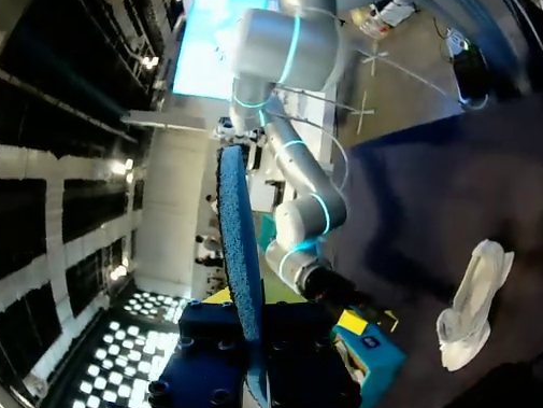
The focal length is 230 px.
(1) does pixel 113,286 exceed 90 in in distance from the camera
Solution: Yes.
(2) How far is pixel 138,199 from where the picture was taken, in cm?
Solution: Approximately 677.6 cm.
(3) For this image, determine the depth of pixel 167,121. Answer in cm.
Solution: Approximately 570.3 cm.
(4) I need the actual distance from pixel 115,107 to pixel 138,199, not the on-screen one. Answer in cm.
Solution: Approximately 335.6 cm.
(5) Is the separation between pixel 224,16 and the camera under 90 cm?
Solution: No.
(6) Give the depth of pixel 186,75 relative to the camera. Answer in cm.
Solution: Approximately 159.7 cm.
